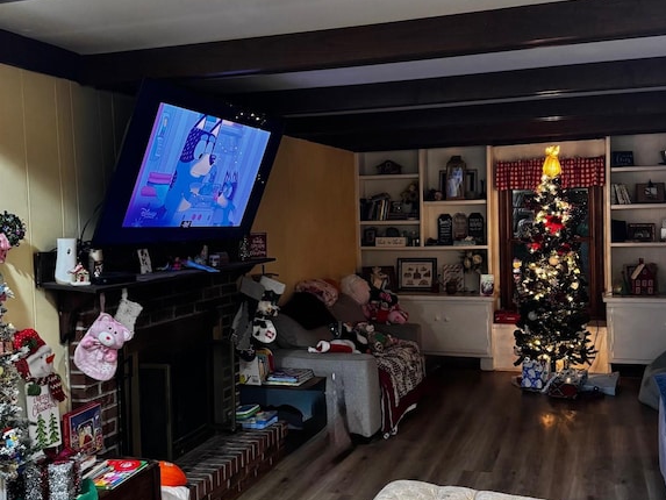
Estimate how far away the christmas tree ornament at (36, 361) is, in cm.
285.7
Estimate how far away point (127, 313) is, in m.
3.32
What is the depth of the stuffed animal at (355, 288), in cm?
632.8
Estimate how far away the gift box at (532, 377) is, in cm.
593.2
